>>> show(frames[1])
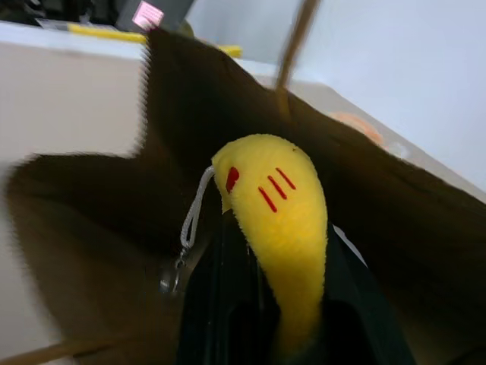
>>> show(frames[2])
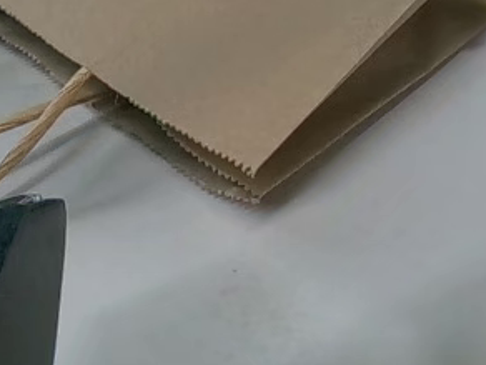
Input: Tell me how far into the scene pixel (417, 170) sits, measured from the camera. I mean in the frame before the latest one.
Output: 0.075 metres
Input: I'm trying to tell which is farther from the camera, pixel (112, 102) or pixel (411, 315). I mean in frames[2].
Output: pixel (112, 102)
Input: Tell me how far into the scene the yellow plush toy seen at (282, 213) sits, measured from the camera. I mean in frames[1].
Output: 0.063 metres
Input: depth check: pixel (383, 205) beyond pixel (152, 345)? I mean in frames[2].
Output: yes
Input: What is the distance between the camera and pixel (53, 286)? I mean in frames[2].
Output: 0.090 metres
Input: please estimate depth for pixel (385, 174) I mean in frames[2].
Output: 0.172 metres
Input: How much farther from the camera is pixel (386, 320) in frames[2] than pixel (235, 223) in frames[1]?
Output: 0.073 metres
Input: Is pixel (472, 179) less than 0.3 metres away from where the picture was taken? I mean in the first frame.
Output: no
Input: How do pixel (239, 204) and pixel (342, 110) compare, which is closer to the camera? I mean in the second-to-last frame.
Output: pixel (239, 204)
